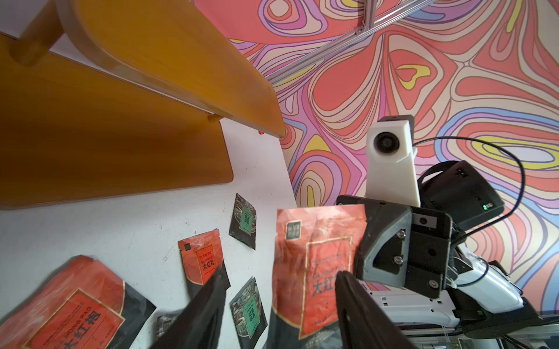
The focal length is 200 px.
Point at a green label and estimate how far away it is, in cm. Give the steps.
Pixel: (247, 217)
Endpoints: (245, 232), (248, 208)
Size in the image = √((248 − 245)² + (232 − 208)²) = 24 px
True size ≈ 4.8 cm
Distance = focal length × true size / size in the image = 200 × 4.8 / 24 = 40.0 cm
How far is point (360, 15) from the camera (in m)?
0.704
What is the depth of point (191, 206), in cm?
29.6
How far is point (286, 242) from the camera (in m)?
0.097
